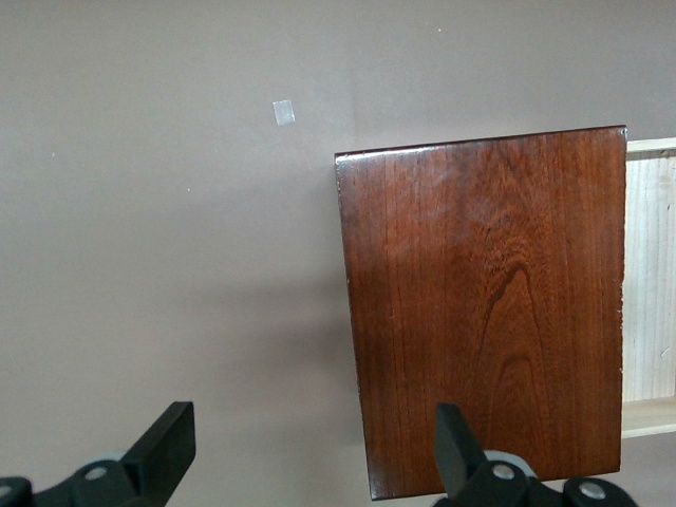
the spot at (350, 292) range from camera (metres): 0.372
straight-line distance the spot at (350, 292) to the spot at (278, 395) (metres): 0.311
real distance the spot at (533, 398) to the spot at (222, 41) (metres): 0.553
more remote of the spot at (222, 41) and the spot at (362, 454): spot at (362, 454)
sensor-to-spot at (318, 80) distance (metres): 0.536
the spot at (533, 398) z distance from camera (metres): 0.395
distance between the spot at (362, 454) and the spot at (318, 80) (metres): 0.547
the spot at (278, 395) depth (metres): 0.608
